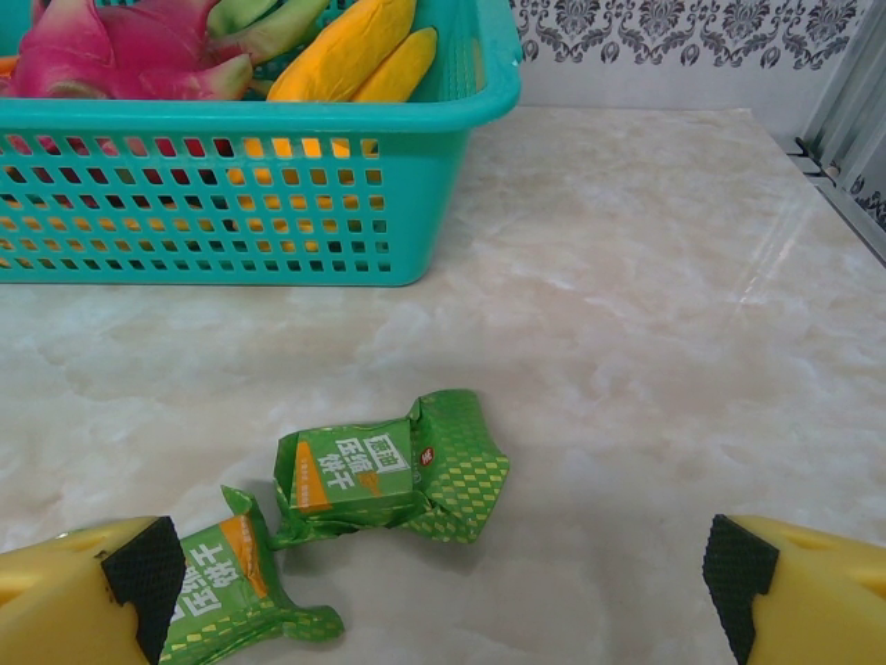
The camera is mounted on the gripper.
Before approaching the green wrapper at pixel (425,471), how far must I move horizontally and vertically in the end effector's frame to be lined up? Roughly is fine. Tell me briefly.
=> It's 1 centimetre to the left and 5 centimetres down.
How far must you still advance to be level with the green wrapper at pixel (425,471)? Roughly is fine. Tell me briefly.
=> Looks like 8 centimetres.
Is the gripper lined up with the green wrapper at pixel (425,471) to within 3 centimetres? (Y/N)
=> N
